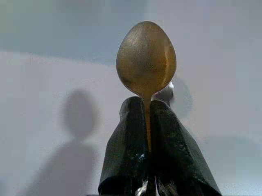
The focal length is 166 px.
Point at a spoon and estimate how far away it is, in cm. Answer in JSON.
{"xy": [146, 57], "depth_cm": 11.2}
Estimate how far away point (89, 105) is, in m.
0.171
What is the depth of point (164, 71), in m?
0.113
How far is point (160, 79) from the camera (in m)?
0.112
